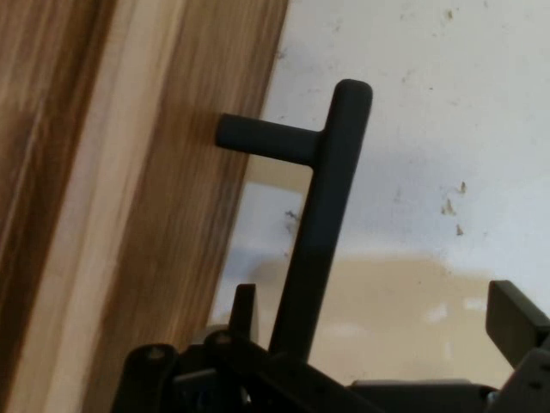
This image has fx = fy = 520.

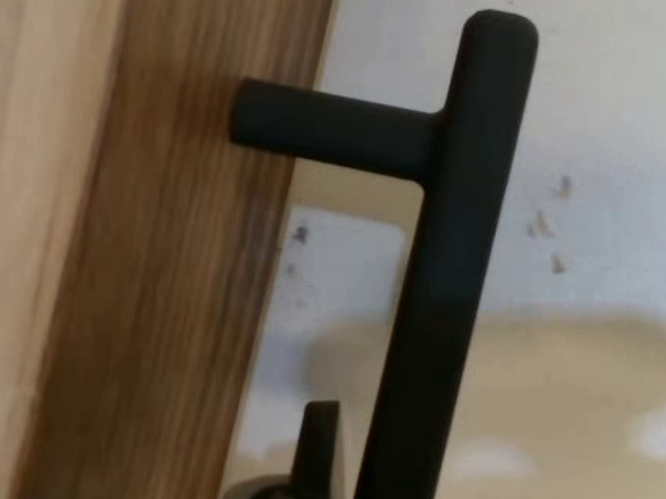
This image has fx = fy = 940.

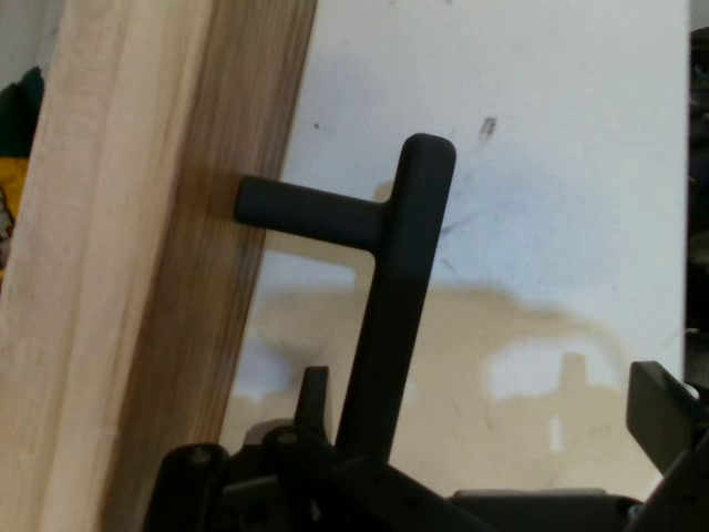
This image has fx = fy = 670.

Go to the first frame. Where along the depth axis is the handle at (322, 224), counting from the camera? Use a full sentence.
The distance between the lens and the handle at (322, 224) is 18.7 centimeters.

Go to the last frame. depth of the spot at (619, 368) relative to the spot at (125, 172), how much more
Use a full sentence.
Relative to the camera, the spot at (619, 368) is deeper than the spot at (125, 172) by 10.9 centimeters.

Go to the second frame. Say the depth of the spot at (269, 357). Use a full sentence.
The range from the camera to the spot at (269, 357) is 25.6 centimeters.

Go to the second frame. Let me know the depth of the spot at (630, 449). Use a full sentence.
The z-distance from the camera to the spot at (630, 449) is 23.3 centimeters.

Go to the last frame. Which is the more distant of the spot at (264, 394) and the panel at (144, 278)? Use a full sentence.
Of the two, the spot at (264, 394) and the panel at (144, 278), the farther is the spot at (264, 394).

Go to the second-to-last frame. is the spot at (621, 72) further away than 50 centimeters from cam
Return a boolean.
false

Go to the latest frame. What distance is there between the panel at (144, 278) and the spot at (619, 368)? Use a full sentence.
The spot at (619, 368) lies at a distance from the panel at (144, 278) of about 17.7 centimeters.

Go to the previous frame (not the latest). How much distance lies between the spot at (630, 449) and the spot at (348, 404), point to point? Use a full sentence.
A string stretched from the spot at (630, 449) to the spot at (348, 404) would measure 7.3 centimeters.

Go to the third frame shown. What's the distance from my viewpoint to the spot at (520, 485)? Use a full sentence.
The spot at (520, 485) lies at roughly 24.0 centimeters from the camera.

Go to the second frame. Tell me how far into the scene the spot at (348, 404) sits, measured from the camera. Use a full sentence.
The scene depth at the spot at (348, 404) is 25.0 centimeters.

